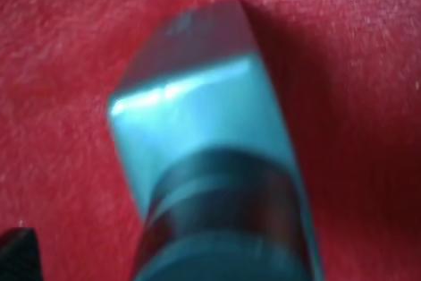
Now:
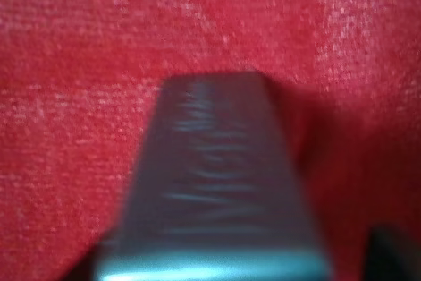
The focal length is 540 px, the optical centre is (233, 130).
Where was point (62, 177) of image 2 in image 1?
[97, 99]
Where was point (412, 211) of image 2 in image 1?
[399, 125]
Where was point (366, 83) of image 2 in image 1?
[355, 9]
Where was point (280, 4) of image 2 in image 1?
out of view
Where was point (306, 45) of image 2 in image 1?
out of view
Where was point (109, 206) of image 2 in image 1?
hidden
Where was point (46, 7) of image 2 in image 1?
out of view
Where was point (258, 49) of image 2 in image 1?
out of view
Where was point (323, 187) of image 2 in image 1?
[321, 105]
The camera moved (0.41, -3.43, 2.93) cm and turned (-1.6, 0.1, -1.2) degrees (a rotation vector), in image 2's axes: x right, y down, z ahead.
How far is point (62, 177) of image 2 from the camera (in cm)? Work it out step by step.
Match in image 1: (97, 99)
Lens distortion: small
With the camera's turn undone = (97, 99) rotated by (1.6, -0.1, 1.2) degrees = (97, 81)
Parallax in y = 81 − 177 = -96 px
Pixels from centre = 81 − 130 = -49 px
Depth = (focal length × move down − pixels from centre × move ahead) ÷ parallax = (540 × (-3.43) − (-49) × 2.93) ÷ (-96) = (-1852.2 − (-143.57)) ÷ (-96) = -1708.63 ÷ (-96) = 17.8 cm
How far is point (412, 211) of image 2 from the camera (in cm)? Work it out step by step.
Match in image 1: (399, 125)
Lens distortion: small
With the camera's turn undone = (399, 125) rotated by (1.6, -0.1, 1.2) degrees = (398, 113)
Parallax in y = 113 − 211 = -98 px
Pixels from centre = 113 − 130 = -17 px
Depth = (focal length × move down − pixels from centre × move ahead) ÷ parallax = (540 × (-3.43) − (-17) × 2.93) ÷ (-98) = (-1852.2 − (-49.81)) ÷ (-98) = -1802.39 ÷ (-98) = 18.4 cm
